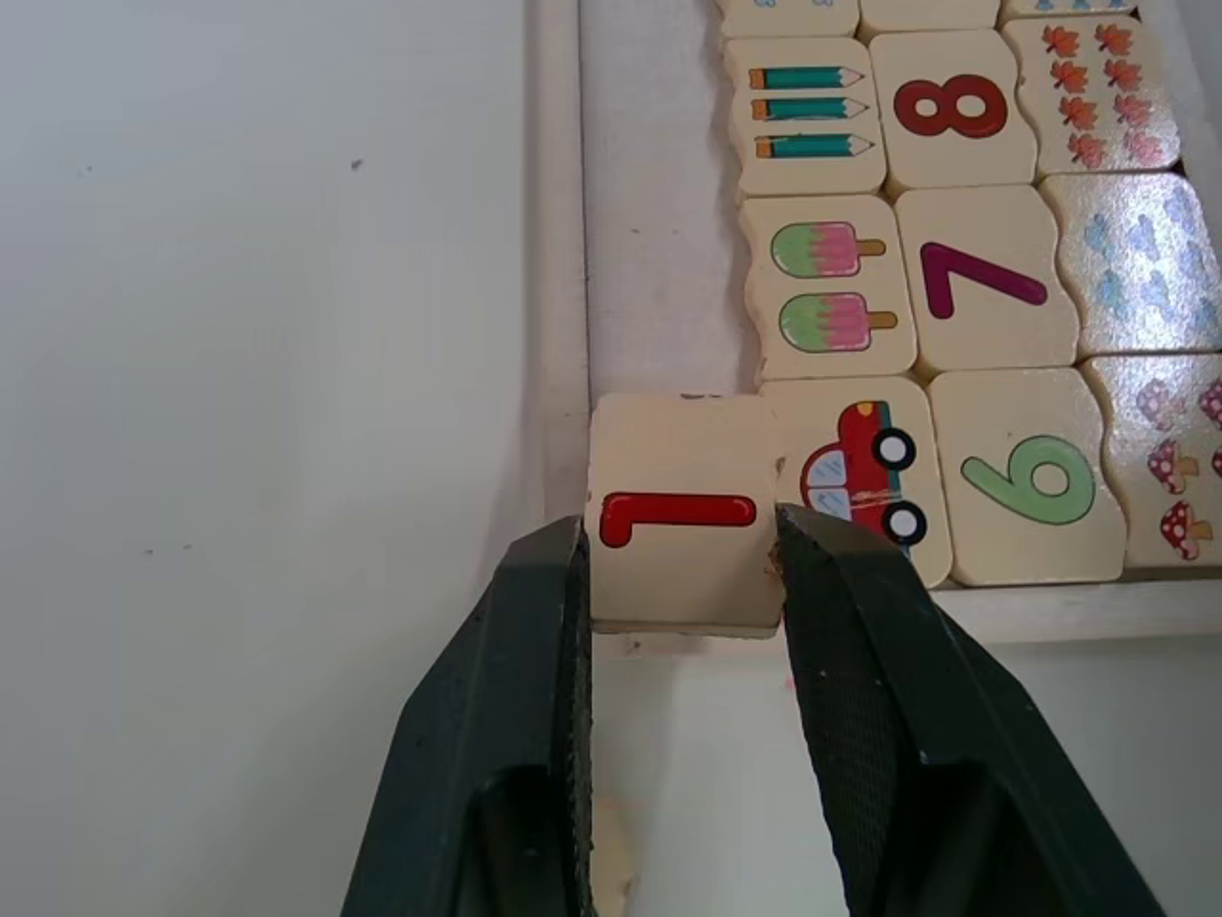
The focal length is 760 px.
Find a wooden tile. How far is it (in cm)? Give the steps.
Location: (1037, 516)
Endpoints: (1014, 372), (1043, 582)
Size in pixels = sqrt((1043 - 1014)**2 + (582 - 372)**2) = 212 px
True size ~ 3.5 cm
Depth = focal length * true size / size in pixels = 760 * 3.5 / 212 = 12.5 cm
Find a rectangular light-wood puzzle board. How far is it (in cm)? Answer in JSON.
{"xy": [749, 272], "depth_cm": 13.1}
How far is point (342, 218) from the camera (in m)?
0.14
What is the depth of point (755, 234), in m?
0.13
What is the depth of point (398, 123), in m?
0.14
